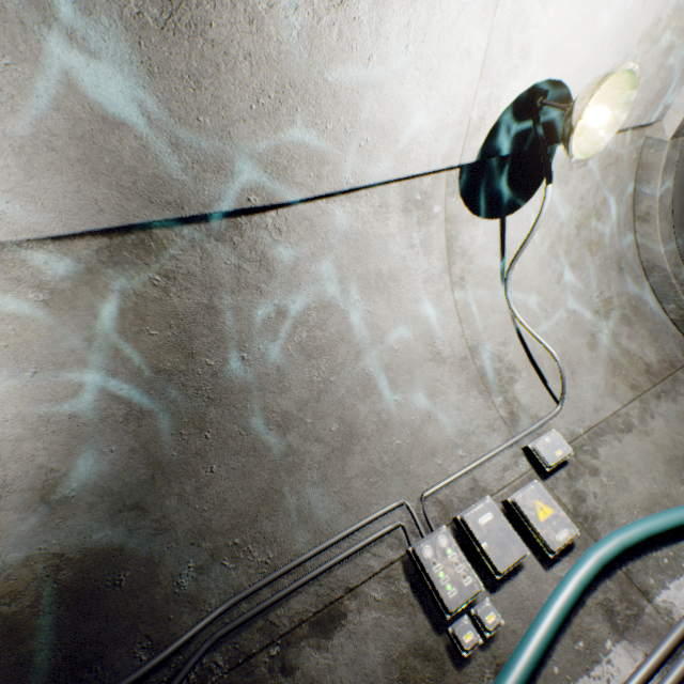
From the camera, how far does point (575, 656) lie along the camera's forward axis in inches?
78.5

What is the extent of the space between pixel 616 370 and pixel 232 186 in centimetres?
366

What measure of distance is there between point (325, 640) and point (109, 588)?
1.21m

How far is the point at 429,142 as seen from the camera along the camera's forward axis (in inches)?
82.4

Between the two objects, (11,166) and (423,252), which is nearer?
(11,166)

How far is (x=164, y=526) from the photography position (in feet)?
6.47

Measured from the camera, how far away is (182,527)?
2000 millimetres

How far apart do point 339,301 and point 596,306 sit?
277cm

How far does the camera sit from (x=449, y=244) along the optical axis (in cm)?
270

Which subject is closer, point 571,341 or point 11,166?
point 11,166

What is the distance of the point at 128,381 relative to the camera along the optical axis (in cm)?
192

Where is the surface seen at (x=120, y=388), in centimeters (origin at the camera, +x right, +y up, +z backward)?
(-124, -26, -191)

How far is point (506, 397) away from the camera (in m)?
2.89

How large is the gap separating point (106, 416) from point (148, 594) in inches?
39.0

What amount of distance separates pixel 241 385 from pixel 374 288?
45.5 inches

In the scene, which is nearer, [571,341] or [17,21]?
[17,21]

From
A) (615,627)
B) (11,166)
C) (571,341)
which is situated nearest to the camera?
(11,166)

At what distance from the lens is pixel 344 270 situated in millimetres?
2367

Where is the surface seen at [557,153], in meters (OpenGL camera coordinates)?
(1.81, 1.58, -2.87)

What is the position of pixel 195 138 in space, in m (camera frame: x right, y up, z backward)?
(-0.64, 0.89, -1.50)

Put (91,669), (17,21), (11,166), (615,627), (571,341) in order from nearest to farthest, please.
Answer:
(17,21) < (11,166) < (91,669) < (615,627) < (571,341)

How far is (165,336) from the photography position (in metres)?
1.96

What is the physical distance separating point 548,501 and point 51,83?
11.2 ft
